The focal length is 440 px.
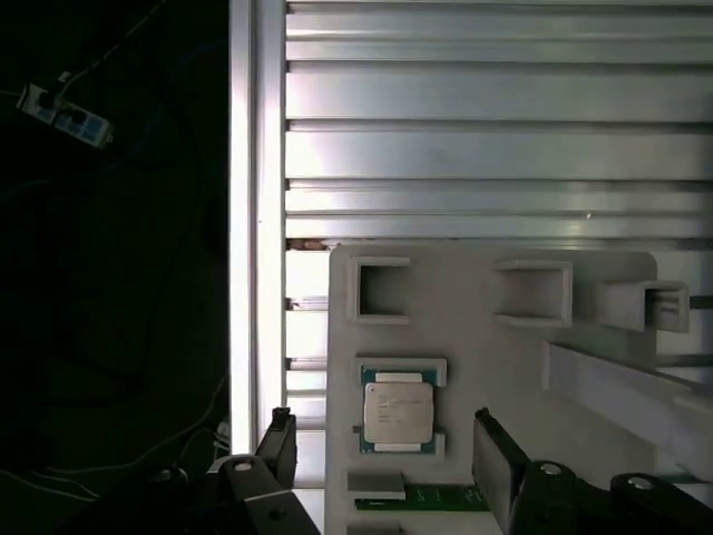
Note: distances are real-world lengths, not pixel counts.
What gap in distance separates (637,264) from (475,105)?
152 millimetres

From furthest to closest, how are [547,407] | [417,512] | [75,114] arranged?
[75,114], [547,407], [417,512]

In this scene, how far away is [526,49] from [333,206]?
0.551ft

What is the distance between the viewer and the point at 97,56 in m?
1.099

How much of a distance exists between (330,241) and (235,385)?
0.114 m

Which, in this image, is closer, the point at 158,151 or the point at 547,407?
the point at 547,407

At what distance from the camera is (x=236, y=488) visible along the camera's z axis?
0.303ft

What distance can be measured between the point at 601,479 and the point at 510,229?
17.6 centimetres

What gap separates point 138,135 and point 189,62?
0.223 meters

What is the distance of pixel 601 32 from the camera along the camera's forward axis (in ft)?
0.968

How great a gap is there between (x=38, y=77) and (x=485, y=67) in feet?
4.086

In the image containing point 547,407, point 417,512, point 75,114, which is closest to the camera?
point 417,512

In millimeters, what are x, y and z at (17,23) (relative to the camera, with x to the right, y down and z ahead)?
(-846, -633, 1100)

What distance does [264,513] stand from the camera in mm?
83

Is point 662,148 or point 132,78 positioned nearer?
point 662,148

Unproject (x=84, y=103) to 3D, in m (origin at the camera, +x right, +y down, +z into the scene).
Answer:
(-0.679, -0.435, 1.097)

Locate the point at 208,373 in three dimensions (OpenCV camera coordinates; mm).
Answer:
(-365, 246, 1106)

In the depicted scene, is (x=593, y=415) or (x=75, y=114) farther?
(x=75, y=114)

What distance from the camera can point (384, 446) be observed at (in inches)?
10.81

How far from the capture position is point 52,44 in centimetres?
109.9

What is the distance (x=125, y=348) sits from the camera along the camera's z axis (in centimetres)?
110.4

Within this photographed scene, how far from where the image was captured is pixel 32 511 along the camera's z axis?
1115 millimetres

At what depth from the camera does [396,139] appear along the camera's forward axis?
29.4 centimetres
